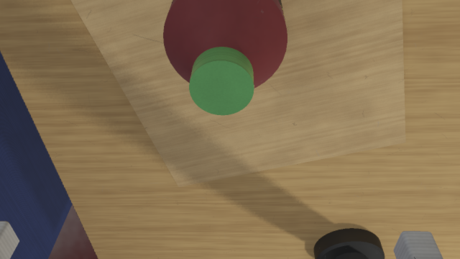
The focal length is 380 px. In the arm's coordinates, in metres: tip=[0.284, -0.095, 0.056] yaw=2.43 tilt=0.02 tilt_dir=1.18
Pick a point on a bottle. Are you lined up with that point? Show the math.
Bottle: pixel (225, 49)
Where the gripper would land: (218, 80)
Gap right in the image ≈ 0.002 m
Gap up in the image ≈ 0.010 m
Image right, in the arm's axes = (cos(yaw), sin(yaw)) = (cos(2.43), sin(2.43)) = (-0.757, 0.653)
Image up, in the arm's axes = (-sin(yaw), cos(yaw)) = (-0.653, -0.757)
Move = gap right × image right + gap up × image up = 0.002 × (-0.757, 0.653) + 0.010 × (-0.653, -0.757) = (-0.008, -0.006) m
Goal = tip + move = (0.284, -0.095) + (-0.008, -0.006) = (0.276, -0.101) m
Distance to move = √((-0.008)² + (-0.006)²) = 0.010 m
Lined up (within 0.02 m)? 0.010 < 0.02, so yes
